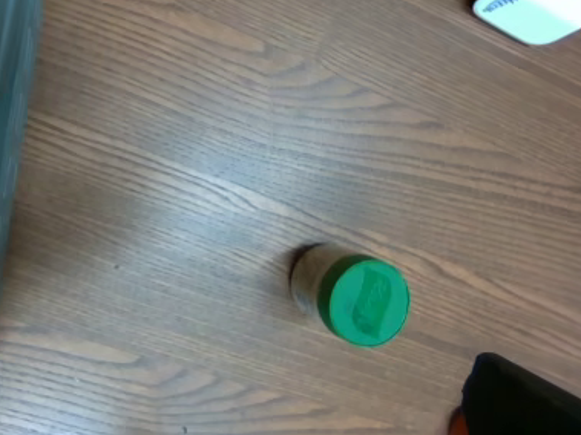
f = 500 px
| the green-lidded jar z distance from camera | 36.0 cm |
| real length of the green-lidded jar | 9.8 cm |
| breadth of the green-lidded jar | 5.9 cm |
